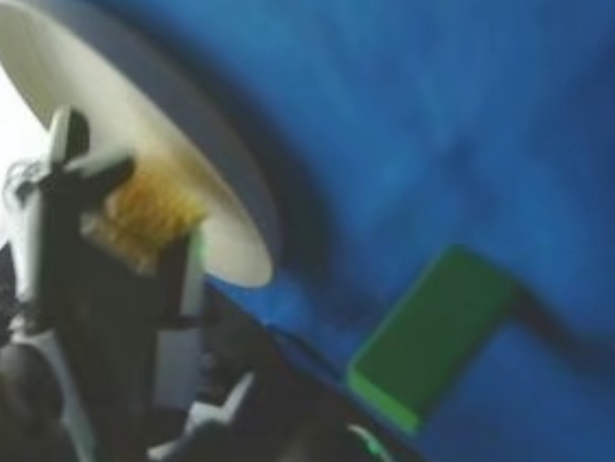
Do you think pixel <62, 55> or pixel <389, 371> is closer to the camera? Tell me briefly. Comparing how far pixel <62, 55> and pixel <389, 371> are from the camera, the nearer is pixel <389, 371>.
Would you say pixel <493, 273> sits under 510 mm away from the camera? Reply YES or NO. YES
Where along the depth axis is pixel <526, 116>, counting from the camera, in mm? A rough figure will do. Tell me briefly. Pixel <526, 116> appears at a camera distance of 171 mm.
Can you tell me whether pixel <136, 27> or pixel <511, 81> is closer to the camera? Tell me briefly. The nearer to the camera, of pixel <136, 27> and pixel <511, 81>, is pixel <511, 81>.
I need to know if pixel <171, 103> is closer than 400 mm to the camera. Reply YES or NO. YES
